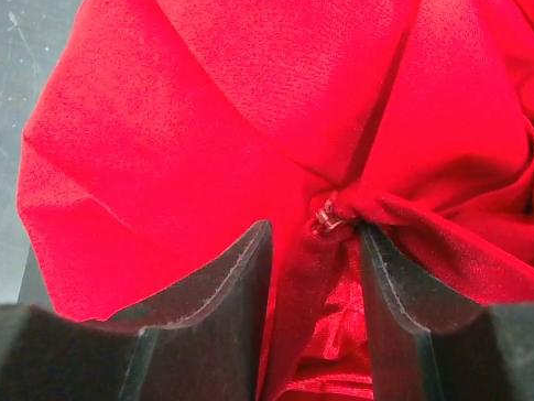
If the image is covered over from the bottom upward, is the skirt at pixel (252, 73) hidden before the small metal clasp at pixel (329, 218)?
No
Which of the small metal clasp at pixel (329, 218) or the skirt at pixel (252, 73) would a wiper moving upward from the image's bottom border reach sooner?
The small metal clasp
